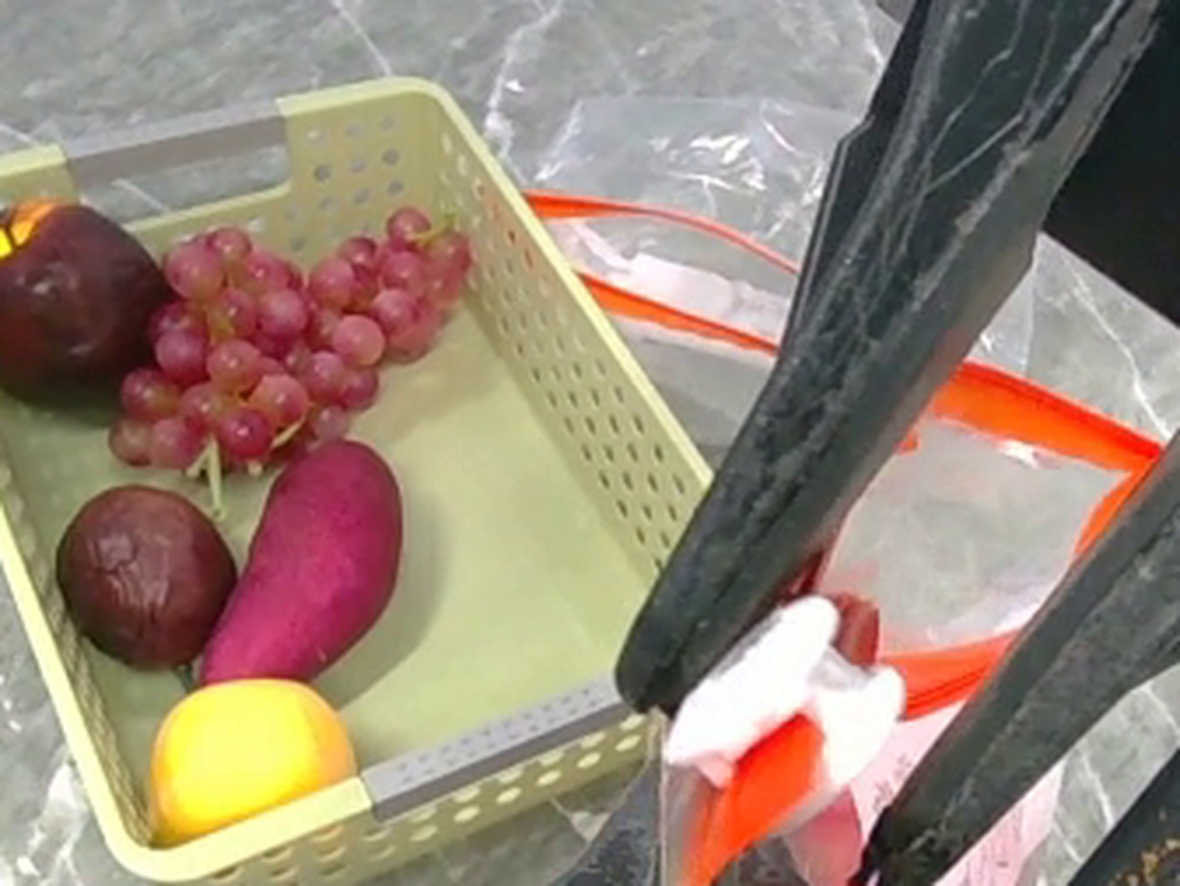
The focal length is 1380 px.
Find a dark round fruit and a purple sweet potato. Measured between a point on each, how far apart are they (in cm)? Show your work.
Dark round fruit: at (148, 572), depth: about 44.5 cm
Purple sweet potato: at (320, 576), depth: about 46.1 cm
Difference across the image: about 5.1 cm
Depth difference = 46.1 - 44.5 = 1.6 cm
Distance = sqrt(difference across the image^2 + depth difference^2) = sqrt(5.1^2 + 1.6^2) = 5.3 cm
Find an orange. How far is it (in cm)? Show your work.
Pixel: (250, 747)
Opposite edges: (147, 783), (330, 712)
Apparent size = sqrt((330 - 147)^2 + (783 - 712)^2) = 196 px
Physical size: about 5.6 cm
Distance from the camera = focal length * physical size / apparent size = 1380 * 5.6 / 196 = 39.4 cm
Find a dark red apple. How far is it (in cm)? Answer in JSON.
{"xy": [47, 292], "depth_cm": 46.2}
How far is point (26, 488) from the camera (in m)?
0.484
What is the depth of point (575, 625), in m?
0.513
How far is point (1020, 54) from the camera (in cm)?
8.9
